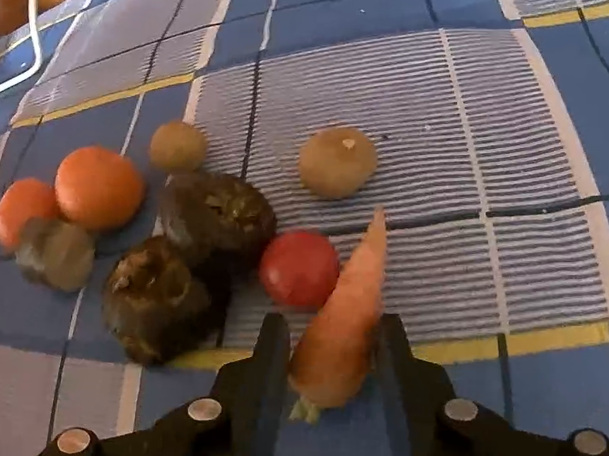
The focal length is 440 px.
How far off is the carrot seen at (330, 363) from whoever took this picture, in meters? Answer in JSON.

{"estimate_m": 0.113}

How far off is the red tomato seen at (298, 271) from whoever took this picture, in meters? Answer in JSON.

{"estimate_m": 0.130}

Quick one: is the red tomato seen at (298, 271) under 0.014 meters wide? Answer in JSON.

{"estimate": false}

